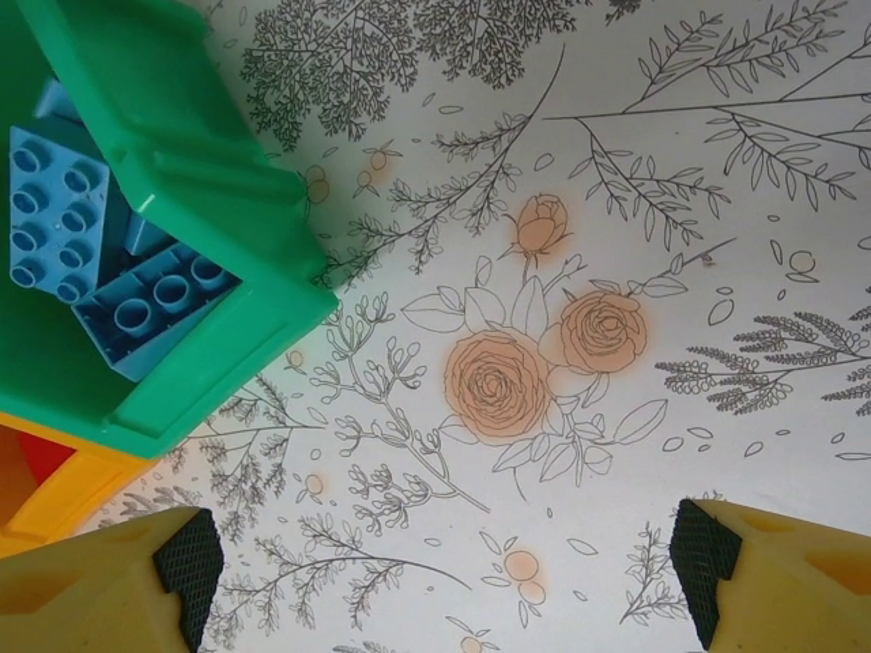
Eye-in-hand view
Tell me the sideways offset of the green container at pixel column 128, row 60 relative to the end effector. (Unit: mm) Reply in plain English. I need to move sideways to line up with the green container at pixel column 128, row 60, and the move is 103mm left.
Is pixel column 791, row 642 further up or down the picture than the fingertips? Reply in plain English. In the picture, pixel column 791, row 642 appears further down.
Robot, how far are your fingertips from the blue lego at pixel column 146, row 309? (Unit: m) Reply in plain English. Measured at the fingertips, my distance to the blue lego at pixel column 146, row 309 is 0.159m.
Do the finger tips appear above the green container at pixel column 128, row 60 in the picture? No.
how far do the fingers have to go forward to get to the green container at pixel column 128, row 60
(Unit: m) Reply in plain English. Looking down the gripper's axis, the fingertips are behind the green container at pixel column 128, row 60 by 0.126m.
